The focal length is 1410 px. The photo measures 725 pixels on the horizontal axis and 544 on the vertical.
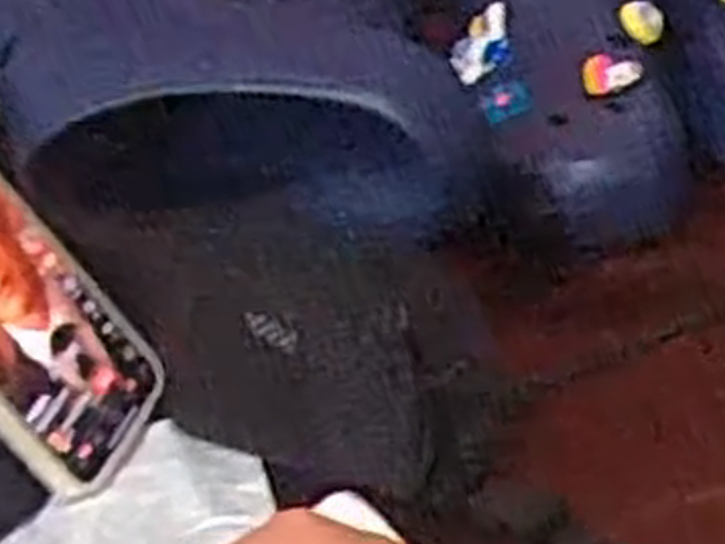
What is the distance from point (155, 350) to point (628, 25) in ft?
0.964

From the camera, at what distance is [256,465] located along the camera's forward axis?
1.838 ft

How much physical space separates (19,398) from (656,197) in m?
0.306

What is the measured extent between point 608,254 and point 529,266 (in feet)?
0.131

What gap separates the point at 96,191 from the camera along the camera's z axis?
0.579 meters

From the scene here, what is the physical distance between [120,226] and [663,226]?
25.4cm

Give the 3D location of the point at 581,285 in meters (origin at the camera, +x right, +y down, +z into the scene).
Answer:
(0.101, 0.006, 0.643)

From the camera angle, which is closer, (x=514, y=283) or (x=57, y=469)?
(x=57, y=469)

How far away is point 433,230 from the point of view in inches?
24.79

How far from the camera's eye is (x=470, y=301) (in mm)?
628

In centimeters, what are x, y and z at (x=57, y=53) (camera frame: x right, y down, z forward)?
(-12.8, -9.2, 59.5)

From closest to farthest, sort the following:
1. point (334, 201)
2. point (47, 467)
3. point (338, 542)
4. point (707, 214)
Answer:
point (338, 542)
point (47, 467)
point (334, 201)
point (707, 214)

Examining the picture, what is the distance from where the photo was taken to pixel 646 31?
0.711 metres

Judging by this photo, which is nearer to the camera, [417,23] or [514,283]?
[514,283]

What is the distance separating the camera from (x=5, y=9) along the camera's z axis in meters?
0.607

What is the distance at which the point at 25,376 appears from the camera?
555mm

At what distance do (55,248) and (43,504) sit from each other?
0.106 m

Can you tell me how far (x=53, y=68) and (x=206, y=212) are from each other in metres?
0.088

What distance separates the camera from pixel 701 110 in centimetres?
68.6

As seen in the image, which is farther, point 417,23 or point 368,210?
point 417,23

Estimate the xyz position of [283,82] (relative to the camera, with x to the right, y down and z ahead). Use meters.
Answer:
(-0.031, -0.075, 0.554)

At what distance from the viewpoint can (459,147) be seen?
0.632 meters

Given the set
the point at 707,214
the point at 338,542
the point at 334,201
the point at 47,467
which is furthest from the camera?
the point at 707,214
